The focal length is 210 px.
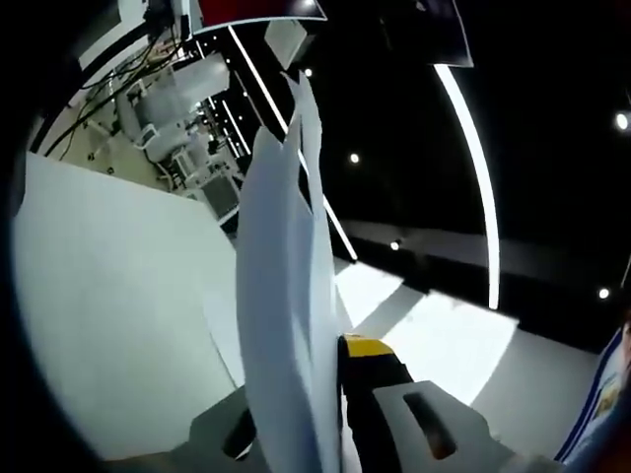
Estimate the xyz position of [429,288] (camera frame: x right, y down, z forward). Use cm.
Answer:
(169.0, 90.8, 337.2)

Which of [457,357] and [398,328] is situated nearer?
[457,357]

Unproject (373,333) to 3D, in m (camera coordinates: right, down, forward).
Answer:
(0.619, 1.550, 3.064)

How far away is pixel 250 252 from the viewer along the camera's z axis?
6.4 cm

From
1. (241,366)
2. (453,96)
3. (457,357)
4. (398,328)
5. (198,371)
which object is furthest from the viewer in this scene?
(398,328)

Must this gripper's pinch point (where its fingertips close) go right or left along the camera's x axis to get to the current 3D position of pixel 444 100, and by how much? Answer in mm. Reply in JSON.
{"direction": "right", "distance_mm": 1095}

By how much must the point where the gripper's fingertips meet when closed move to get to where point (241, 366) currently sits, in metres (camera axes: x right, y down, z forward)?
(-0.108, 0.101, 0.068)

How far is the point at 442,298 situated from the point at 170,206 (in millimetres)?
3602

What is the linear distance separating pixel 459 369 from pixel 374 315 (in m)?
1.803

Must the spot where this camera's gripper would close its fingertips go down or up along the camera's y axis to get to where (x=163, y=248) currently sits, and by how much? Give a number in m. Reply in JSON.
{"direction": "up", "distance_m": 0.036}

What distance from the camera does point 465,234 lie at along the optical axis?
2.238 m

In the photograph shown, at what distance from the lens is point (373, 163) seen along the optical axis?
115.77 inches

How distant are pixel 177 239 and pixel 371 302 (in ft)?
12.487

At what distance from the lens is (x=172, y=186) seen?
8.229 ft

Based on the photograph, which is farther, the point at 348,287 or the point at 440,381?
the point at 348,287

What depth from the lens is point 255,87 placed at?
4.027 m

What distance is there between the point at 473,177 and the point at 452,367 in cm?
226.2

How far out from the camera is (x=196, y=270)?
274 mm

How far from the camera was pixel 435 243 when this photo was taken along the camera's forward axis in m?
2.792

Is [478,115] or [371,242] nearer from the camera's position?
[478,115]

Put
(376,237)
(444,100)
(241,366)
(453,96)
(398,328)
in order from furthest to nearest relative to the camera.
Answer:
(376,237), (398,328), (444,100), (453,96), (241,366)

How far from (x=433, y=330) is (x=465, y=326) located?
1.638ft

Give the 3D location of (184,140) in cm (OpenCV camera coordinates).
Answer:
(-228.8, -147.9, 229.9)

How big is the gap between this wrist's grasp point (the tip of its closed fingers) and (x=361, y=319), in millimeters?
3646

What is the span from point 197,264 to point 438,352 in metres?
2.930

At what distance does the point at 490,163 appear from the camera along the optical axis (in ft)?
5.036

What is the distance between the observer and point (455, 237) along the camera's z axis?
242.6 centimetres
